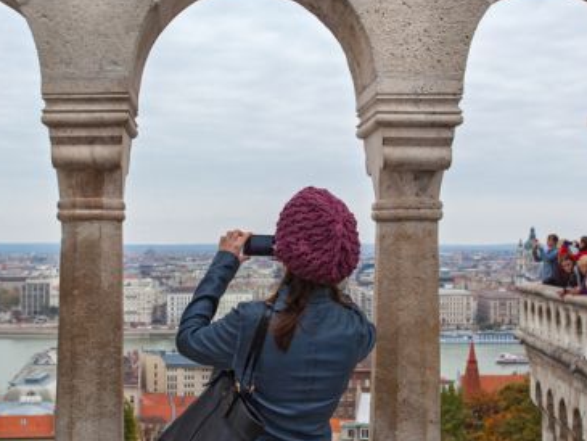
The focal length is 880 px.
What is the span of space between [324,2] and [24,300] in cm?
5051

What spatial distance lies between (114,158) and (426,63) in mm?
1159

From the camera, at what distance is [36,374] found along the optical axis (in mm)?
42322

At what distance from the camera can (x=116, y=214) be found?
3183mm

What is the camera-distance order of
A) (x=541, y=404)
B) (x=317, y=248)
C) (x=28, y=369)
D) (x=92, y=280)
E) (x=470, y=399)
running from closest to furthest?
(x=317, y=248)
(x=92, y=280)
(x=541, y=404)
(x=470, y=399)
(x=28, y=369)

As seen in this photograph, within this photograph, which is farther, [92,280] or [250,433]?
[92,280]

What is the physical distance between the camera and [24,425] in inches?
1240

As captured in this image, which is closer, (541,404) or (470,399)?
(541,404)

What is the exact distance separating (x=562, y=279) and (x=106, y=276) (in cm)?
797

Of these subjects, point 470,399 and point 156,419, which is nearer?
point 156,419

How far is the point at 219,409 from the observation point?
2313mm

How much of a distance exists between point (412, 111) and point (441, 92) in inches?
5.1

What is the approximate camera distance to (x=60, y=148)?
10.2 feet

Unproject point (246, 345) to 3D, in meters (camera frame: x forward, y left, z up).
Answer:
(2.28, 0.12, -0.32)

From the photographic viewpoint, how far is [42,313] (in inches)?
1790

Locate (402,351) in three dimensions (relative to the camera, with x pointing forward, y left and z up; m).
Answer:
(3.16, -0.40, -0.47)

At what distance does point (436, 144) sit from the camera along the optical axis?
3.12 metres

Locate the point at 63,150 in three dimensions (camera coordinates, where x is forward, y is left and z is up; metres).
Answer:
(3.12, 0.81, 0.25)

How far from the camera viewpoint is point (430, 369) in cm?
316

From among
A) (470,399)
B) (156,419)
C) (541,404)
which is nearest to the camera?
(541,404)

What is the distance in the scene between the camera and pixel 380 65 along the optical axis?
3.14 meters

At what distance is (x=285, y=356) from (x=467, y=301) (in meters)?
32.2

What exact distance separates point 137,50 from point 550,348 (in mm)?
7555
